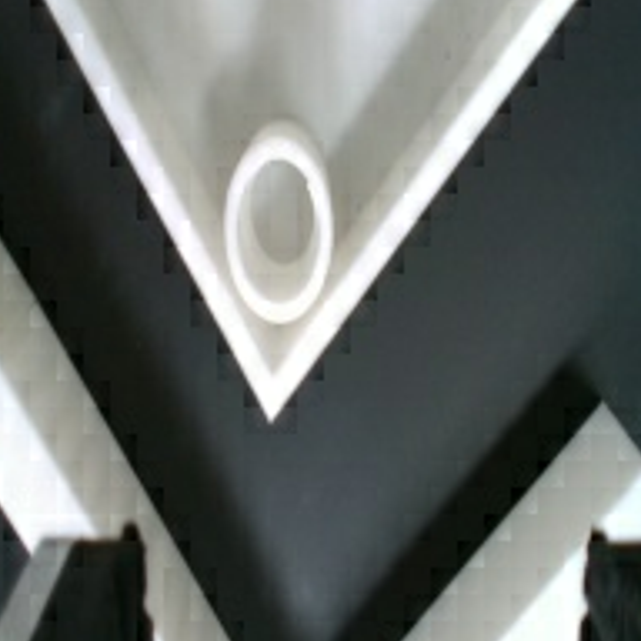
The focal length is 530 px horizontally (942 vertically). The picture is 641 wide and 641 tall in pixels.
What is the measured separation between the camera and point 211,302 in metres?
0.182

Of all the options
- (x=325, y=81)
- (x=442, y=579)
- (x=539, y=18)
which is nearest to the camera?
(x=539, y=18)

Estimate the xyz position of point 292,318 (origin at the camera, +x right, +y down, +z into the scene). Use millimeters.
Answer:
(-10, 0, 194)

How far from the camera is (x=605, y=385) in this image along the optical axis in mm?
220

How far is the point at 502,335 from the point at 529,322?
0.036 ft

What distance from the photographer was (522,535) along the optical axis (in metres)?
0.219

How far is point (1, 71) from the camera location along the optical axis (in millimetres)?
187

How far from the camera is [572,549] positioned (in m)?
0.204

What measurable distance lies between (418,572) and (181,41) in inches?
6.13

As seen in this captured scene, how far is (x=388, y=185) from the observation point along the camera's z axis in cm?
19.6

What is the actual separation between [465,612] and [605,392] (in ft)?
0.257

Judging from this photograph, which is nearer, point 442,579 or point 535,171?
point 535,171

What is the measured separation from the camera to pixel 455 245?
206 millimetres

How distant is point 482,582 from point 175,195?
15.2 centimetres

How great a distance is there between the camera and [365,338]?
8.29 inches

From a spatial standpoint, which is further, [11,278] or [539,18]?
[11,278]

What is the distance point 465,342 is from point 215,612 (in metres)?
0.124

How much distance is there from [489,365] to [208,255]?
0.115 metres

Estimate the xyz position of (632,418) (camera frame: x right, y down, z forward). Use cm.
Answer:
(13.2, 2.3, 22.3)

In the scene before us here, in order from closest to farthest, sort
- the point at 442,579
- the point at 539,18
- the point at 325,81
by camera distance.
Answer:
the point at 539,18, the point at 325,81, the point at 442,579

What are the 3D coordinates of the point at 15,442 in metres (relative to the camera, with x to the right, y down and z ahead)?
(-0.102, 0.023, 0.179)

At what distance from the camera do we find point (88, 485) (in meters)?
0.192

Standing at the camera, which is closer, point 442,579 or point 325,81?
point 325,81
